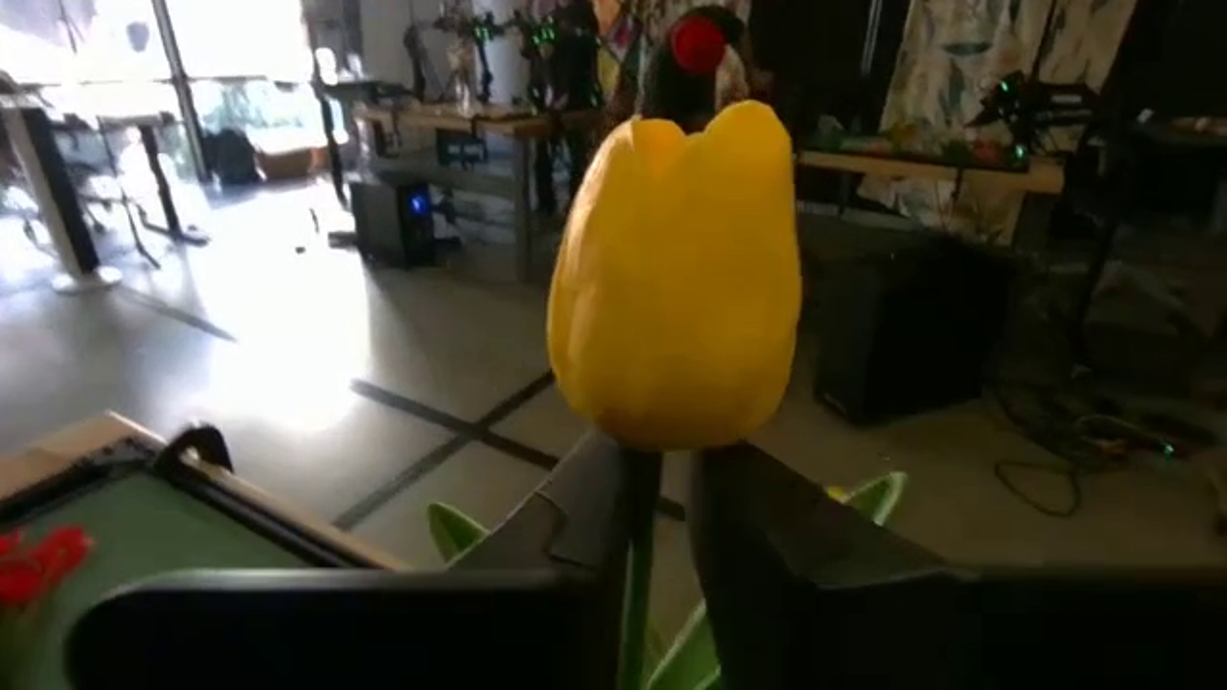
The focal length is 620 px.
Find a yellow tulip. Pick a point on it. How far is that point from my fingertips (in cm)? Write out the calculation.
Where the fingertips would meet: at (670, 444), depth ≈ 10.9 cm
Yellow tulip: at (670, 278), depth ≈ 8.1 cm
Forward = object depth - fingertip depth = 8.1 - 10.9 = -2.8 cm
Right of the fingertips ≈ -0.3 cm
Down from the fingertips ≈ -2.6 cm
Straight-line distance = sqrt(forward^2 + right^2 + down^2) = sqrt((-2.8)^2 + (-0.3)^2 + (-2.6)^2) = 3.8 cm
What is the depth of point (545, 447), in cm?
204.5
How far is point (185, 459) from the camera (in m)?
0.652
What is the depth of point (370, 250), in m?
3.605
